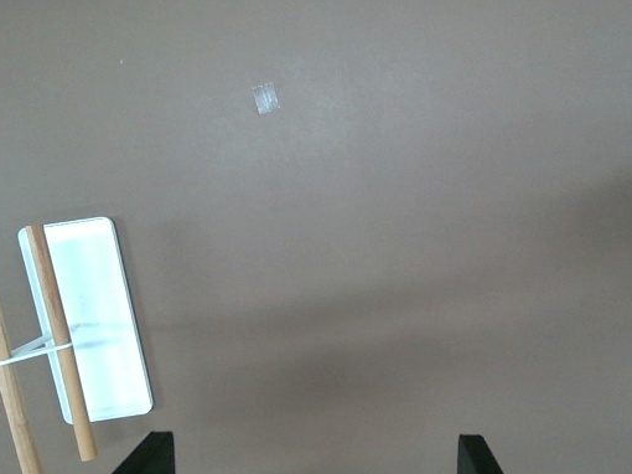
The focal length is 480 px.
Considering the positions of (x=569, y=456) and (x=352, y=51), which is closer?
(x=352, y=51)

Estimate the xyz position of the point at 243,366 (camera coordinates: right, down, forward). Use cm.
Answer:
(-8.6, 15.6, 57.6)

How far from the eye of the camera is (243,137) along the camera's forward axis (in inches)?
21.66

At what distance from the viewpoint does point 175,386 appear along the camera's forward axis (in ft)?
1.906

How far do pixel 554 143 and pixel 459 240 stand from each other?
154 millimetres

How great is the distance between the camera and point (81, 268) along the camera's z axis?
57.2 cm

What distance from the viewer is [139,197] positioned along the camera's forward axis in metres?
0.561

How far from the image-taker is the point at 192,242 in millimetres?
564

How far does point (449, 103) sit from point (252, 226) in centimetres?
26.2

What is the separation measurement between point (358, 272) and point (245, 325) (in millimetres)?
148

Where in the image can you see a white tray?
(97, 319)

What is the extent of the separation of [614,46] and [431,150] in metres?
0.234

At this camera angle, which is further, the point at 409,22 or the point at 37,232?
the point at 409,22

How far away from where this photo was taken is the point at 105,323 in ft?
1.895

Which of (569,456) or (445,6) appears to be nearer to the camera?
(445,6)

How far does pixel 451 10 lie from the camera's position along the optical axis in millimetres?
528

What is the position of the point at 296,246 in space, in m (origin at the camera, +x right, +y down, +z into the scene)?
(-0.021, 0.011, 0.560)

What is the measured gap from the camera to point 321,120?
1.789 feet
